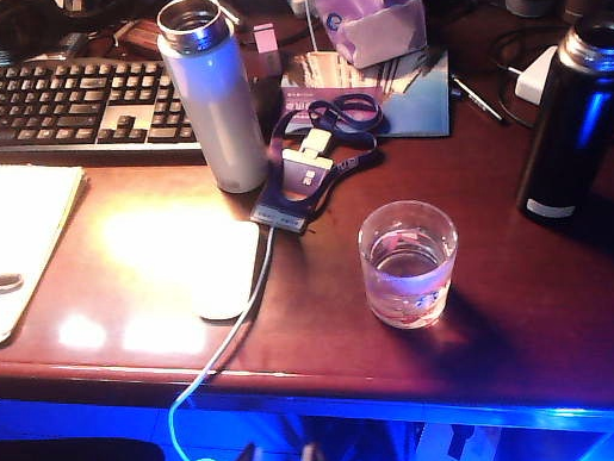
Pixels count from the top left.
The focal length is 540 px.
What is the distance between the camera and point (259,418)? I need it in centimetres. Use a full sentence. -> From the viewpoint of this photo, point (259,418) is 131.6 centimetres away.
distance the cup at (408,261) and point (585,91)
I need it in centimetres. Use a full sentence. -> The vector from the cup at (408,261) to point (585,91) has a length of 19.0 centimetres.
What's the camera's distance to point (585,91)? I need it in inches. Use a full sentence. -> Point (585,91) sits 15.7 inches from the camera.
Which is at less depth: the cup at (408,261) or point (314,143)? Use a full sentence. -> Of the two, the cup at (408,261) and point (314,143), the one nearest the camera is the cup at (408,261).
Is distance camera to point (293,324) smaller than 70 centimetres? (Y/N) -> Y.
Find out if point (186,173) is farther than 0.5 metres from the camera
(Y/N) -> Y.
